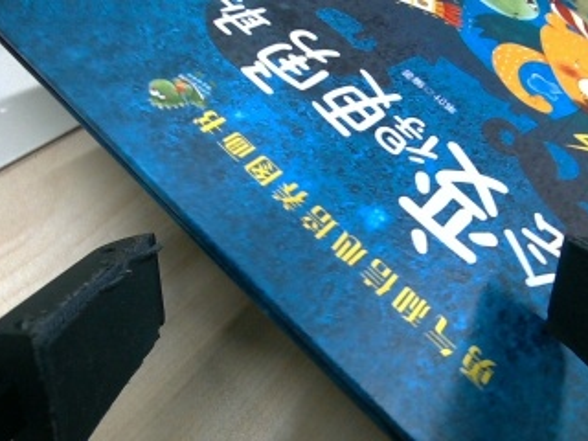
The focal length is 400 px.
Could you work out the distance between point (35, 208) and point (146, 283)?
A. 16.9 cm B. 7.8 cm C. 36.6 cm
B
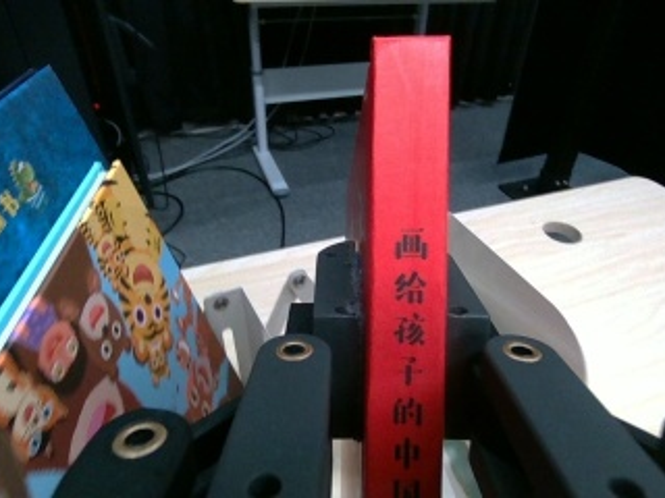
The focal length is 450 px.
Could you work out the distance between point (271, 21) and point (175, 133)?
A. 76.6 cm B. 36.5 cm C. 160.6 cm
A
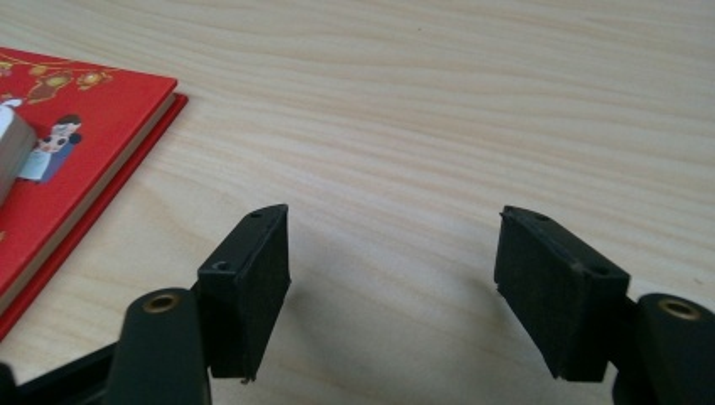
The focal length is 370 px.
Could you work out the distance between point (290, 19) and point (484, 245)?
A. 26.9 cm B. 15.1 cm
B
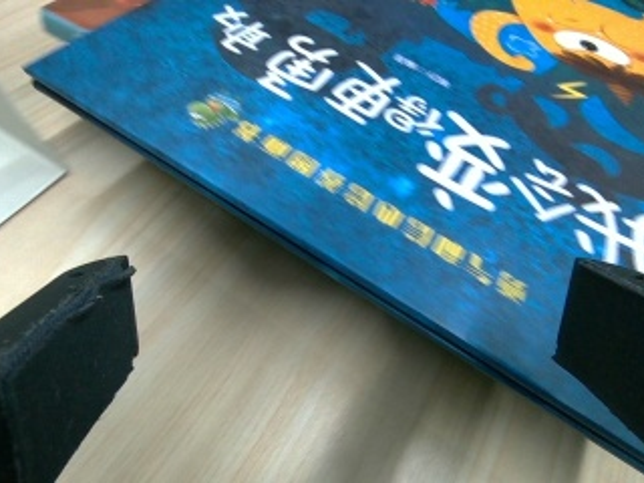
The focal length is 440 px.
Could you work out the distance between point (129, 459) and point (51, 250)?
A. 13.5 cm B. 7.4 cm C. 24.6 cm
B
